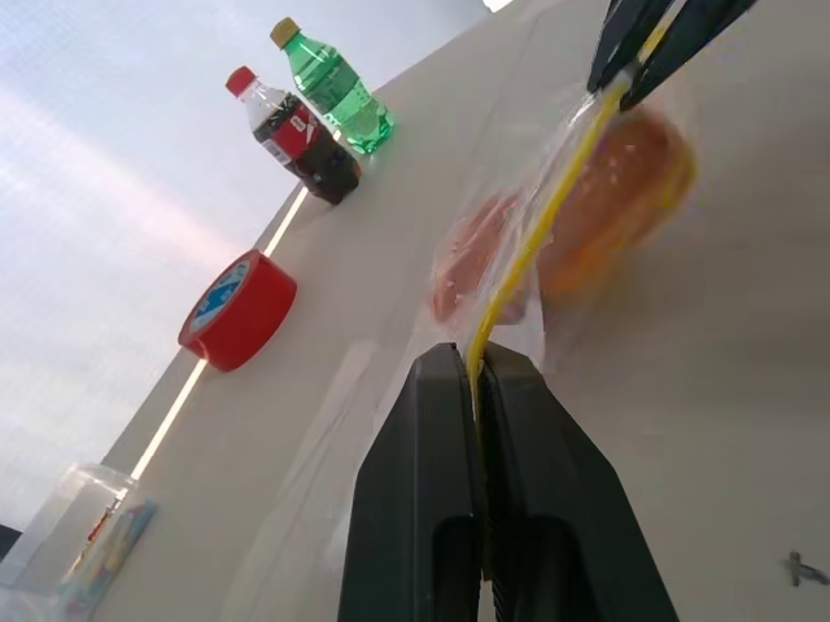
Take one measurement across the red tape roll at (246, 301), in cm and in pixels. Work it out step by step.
Actual size: about 10.2 cm
Opposite edges: (202, 357), (276, 266)
Size in pixels = sqrt((276 - 202)^2 + (357 - 266)^2) = 117 px
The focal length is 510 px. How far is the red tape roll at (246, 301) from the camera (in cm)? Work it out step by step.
Depth = focal length * actual size / size in pixels = 510 * 10.2 / 117 = 44.5 cm
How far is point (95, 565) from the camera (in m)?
0.350
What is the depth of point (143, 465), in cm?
44.8
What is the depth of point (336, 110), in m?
0.546
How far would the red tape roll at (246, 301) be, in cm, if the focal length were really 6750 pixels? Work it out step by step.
Depth = focal length * actual size / size in pixels = 6750 * 10.2 / 117 = 588.5 cm
